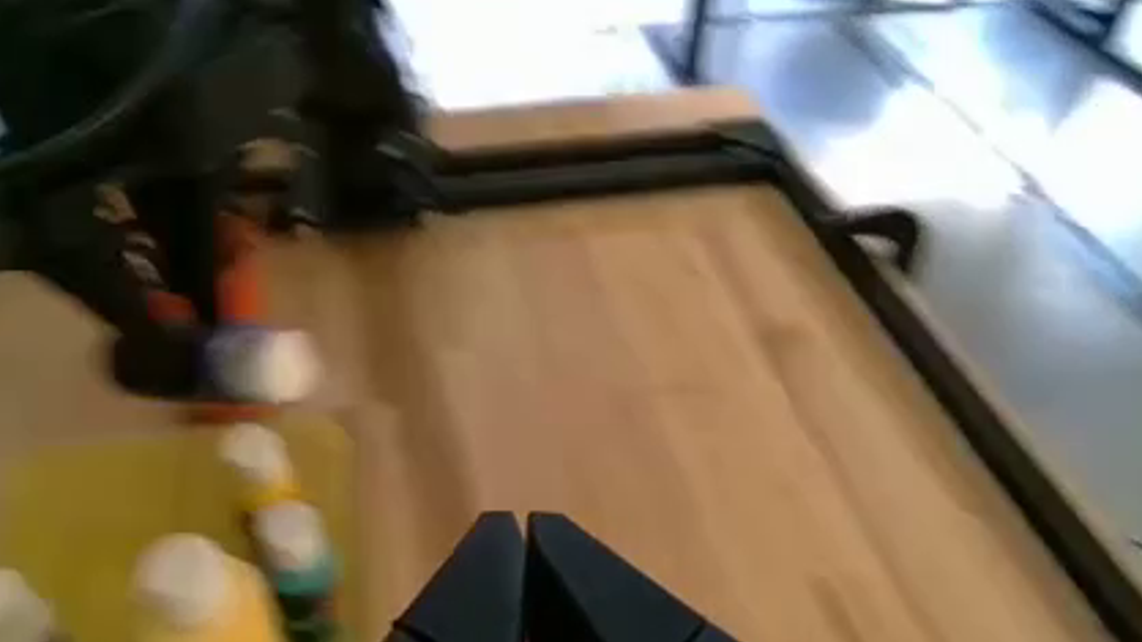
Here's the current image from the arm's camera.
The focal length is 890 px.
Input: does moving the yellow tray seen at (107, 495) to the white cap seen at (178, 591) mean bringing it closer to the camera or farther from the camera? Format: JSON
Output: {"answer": "closer"}
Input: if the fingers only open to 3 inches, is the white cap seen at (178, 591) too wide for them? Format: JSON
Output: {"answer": false}
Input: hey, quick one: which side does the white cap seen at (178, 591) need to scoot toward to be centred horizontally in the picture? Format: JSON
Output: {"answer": "right"}
